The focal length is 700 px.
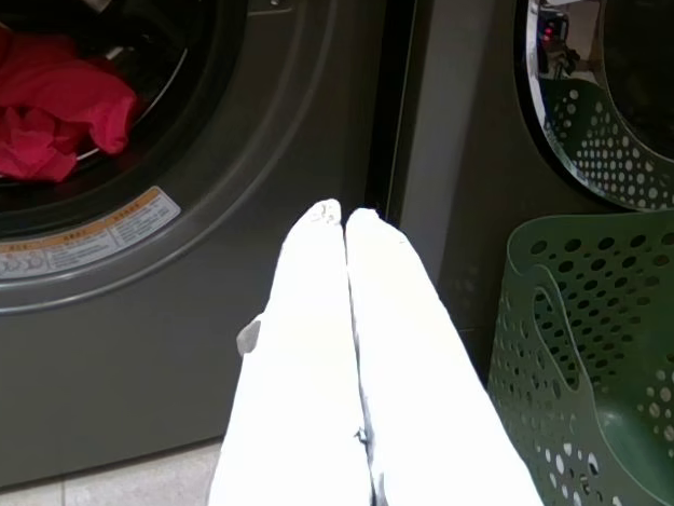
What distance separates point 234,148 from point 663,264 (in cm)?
51.8

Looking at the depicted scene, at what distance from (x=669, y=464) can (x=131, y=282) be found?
67.4cm

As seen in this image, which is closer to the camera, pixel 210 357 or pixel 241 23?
pixel 241 23

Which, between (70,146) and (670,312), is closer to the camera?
(70,146)

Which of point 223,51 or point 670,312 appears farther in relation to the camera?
point 670,312

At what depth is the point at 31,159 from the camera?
26.27 inches

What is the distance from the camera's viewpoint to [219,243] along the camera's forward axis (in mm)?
683

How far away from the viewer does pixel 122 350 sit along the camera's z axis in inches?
28.10

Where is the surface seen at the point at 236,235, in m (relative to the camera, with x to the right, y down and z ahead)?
(-0.100, -0.017, 0.686)

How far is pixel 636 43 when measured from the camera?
0.669 meters

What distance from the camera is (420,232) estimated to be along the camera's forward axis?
761 mm

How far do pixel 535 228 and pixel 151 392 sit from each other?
453 mm

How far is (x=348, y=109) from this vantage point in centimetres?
65.3

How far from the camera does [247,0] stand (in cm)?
59.2

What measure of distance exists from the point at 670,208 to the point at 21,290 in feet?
2.227

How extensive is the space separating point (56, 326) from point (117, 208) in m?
0.130

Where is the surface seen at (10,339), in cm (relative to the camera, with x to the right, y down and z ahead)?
(-31.5, 8.3, 65.0)

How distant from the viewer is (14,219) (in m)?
0.632

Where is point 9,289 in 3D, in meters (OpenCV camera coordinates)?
(-0.306, 0.034, 0.630)

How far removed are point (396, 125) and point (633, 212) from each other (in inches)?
11.36

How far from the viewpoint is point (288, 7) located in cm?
60.2
